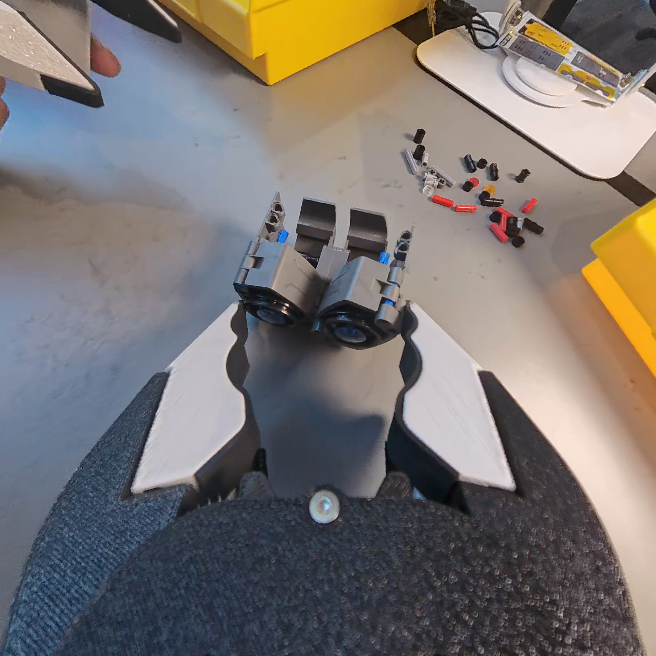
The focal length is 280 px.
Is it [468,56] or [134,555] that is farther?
[468,56]

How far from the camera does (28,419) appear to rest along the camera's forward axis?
134 millimetres

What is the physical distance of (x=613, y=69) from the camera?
0.297 meters

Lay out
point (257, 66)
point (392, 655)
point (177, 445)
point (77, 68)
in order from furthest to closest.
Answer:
point (257, 66) > point (77, 68) > point (177, 445) > point (392, 655)

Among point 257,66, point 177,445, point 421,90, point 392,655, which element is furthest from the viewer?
point 421,90

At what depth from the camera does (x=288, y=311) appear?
13.2cm

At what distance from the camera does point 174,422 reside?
0.235 feet

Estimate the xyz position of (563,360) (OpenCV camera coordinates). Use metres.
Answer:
(0.150, 0.021, 0.175)

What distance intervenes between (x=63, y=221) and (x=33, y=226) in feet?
0.053

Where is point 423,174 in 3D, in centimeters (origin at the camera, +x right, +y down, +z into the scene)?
(7.7, -12.4, 22.2)

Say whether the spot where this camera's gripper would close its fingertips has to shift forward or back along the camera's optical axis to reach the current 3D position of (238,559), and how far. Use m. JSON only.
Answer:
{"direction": "back", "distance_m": 0.108}

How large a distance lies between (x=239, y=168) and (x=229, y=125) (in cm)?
4.7

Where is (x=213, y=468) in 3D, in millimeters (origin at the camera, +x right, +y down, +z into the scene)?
(-26, 32, 62)

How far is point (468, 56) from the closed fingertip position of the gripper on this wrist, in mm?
326

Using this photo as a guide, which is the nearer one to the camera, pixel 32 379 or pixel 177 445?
pixel 177 445

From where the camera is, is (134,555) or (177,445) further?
(177,445)

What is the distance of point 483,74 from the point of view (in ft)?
0.895

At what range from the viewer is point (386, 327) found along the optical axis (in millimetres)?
121

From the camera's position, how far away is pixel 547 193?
228 mm

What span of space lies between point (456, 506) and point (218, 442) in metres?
0.057

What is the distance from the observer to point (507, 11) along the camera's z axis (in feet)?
0.904

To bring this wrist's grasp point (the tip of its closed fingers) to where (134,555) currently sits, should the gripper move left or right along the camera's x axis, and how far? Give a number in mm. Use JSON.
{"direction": "left", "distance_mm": 32}

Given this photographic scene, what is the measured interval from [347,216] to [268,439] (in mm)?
157

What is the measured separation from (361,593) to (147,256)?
7.71 inches

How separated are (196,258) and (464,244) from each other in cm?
18.6

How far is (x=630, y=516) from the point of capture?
0.479ft

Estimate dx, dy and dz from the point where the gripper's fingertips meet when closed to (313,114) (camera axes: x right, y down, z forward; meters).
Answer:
(-0.012, -0.167, 0.081)
